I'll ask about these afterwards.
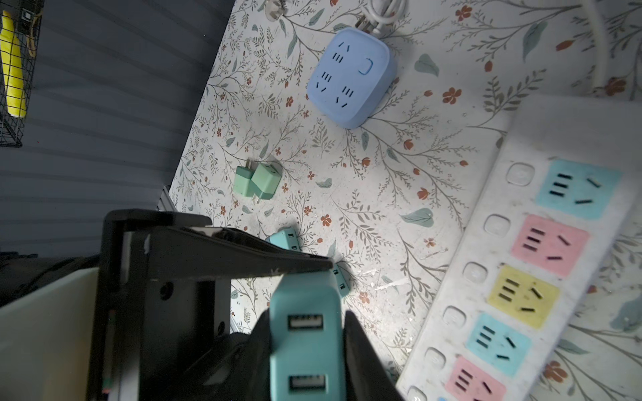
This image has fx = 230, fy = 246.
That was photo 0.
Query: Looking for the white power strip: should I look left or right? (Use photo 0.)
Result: right
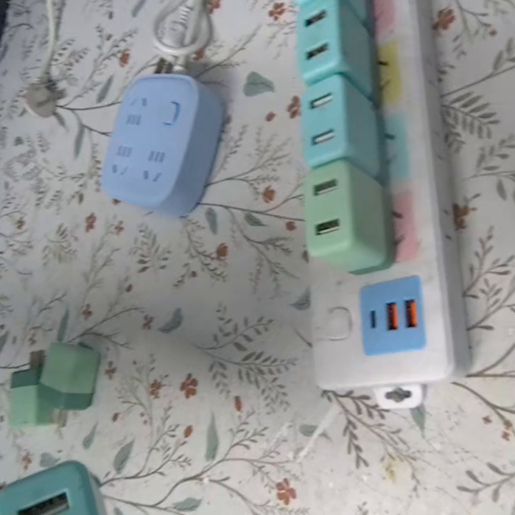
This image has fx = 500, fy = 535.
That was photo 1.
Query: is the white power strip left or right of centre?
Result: right
